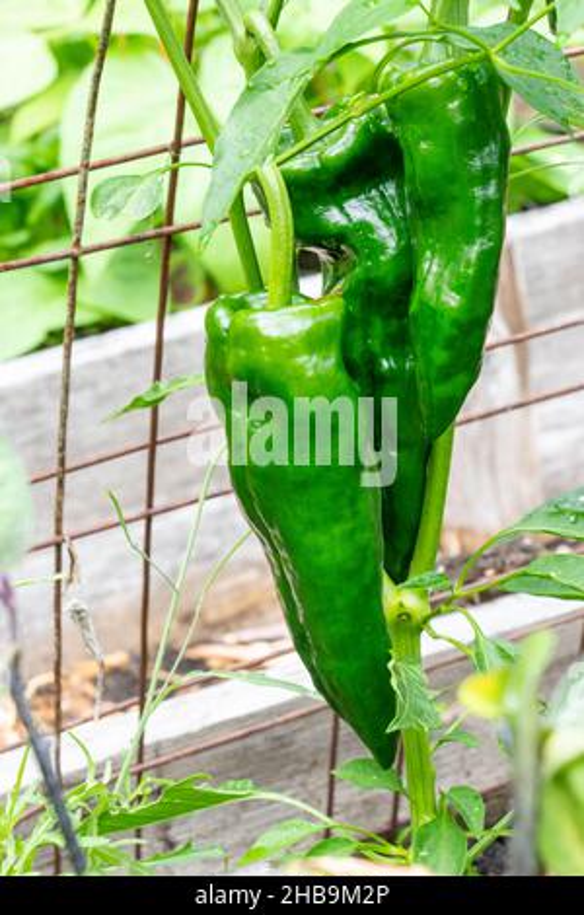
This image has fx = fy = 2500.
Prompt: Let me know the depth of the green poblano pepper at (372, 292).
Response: 665 millimetres.

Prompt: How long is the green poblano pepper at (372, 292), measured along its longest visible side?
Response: 125 millimetres.

